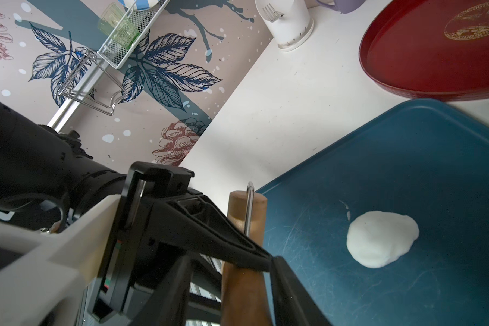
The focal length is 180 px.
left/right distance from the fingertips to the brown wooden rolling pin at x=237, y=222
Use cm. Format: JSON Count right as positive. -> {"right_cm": 0.6}
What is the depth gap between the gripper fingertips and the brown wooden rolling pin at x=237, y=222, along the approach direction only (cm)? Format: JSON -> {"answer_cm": 4.7}
